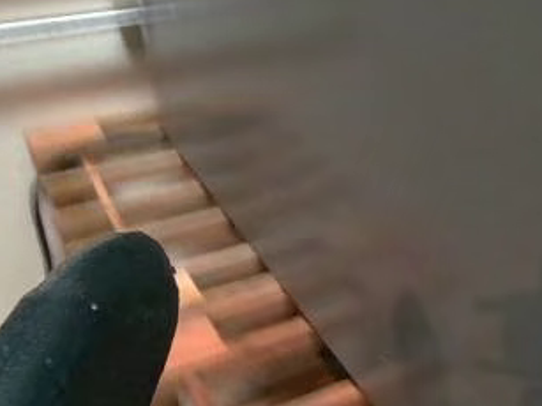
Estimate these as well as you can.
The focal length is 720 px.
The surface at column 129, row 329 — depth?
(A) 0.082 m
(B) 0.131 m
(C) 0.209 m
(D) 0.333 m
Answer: A
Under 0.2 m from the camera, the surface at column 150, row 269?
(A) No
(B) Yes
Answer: B
